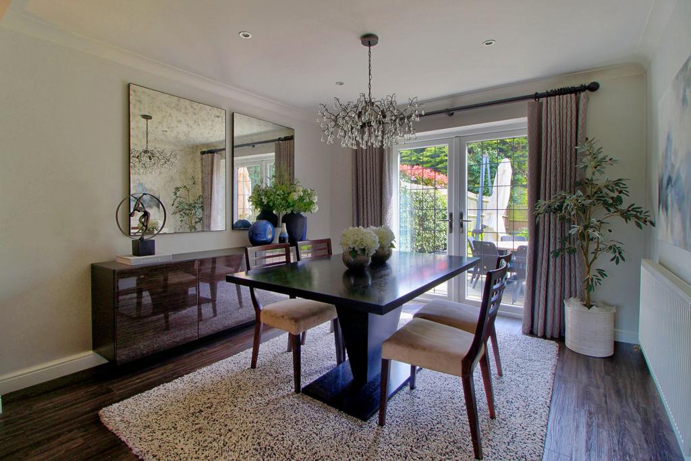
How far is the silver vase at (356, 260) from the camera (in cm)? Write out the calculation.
Edge pixels: (342, 259), (370, 259)
True size ≈ 18.7 cm
Size in pixels = 370 - 342 = 28 px
Focal length ≈ 340 px
Distance = focal length · true size / size in pixels = 340 · 18.7 / 28 = 227.1 cm
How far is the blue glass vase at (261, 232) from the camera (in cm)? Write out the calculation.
Edge pixels: (248, 233), (275, 233)
True size ≈ 28.5 cm
Size in pixels = 275 - 248 = 27 px
Distance = focal length · true size / size in pixels = 340 · 28.5 / 27 = 358.9 cm
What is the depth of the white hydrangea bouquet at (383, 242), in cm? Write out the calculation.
Edge pixels: (378, 226), (382, 265)
True size ≈ 29.2 cm
Size in pixels = √((382 - 378)² + (265 - 226)²) = 39 px
Distance = focal length · true size / size in pixels = 340 · 29.2 / 39 = 254.6 cm
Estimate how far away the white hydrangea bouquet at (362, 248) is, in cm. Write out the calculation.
Edge pixels: (360, 226), (360, 270)
True size ≈ 29.3 cm
Size in pixels = 270 - 226 = 44 px
Distance = focal length · true size / size in pixels = 340 · 29.3 / 44 = 226.4 cm
